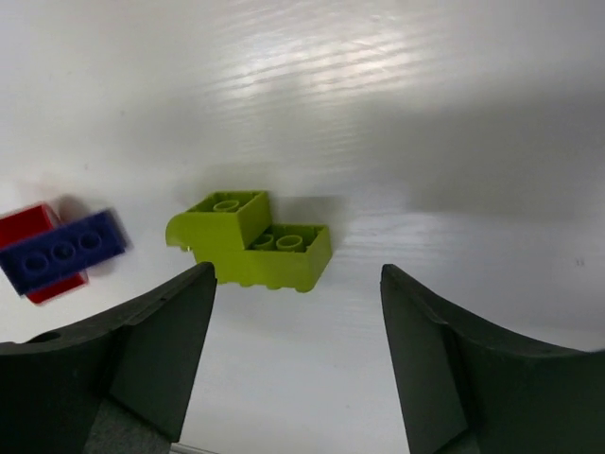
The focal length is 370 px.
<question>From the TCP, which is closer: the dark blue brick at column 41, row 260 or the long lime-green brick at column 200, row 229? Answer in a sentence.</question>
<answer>Closest is the long lime-green brick.</answer>
